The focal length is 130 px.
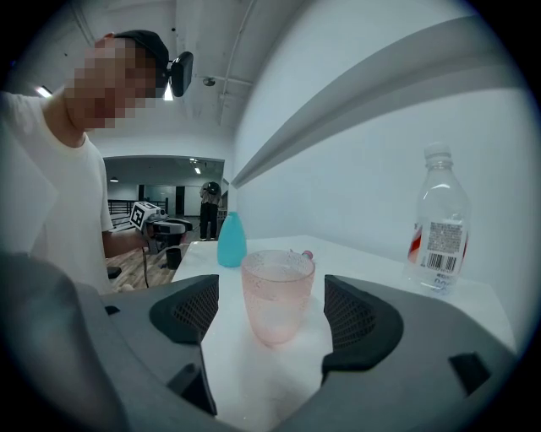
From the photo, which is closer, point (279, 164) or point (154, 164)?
point (279, 164)

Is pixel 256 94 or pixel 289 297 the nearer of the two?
pixel 289 297

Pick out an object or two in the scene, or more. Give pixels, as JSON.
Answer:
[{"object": "shiny printed label", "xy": [444, 245]}, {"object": "clear bottle", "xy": [441, 202]}]

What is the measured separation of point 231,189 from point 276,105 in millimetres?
2748

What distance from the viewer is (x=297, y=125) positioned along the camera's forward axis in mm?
792

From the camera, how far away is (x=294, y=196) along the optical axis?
975 millimetres

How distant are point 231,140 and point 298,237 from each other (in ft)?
12.01

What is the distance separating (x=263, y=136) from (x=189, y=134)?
3.01 metres

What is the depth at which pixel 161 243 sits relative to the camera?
1.050 ft

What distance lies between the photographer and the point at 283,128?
85.4cm

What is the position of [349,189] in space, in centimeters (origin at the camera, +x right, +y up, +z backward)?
(39.0, 11.4, -54.9)

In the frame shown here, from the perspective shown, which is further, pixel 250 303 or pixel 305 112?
pixel 305 112

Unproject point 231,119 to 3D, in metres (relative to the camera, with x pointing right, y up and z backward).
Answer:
(-0.981, 2.524, -2.931)

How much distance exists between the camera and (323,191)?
705mm

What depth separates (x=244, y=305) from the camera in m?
0.18

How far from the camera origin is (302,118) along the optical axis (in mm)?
710

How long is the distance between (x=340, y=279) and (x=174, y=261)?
80.23 inches

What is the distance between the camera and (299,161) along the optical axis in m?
0.92
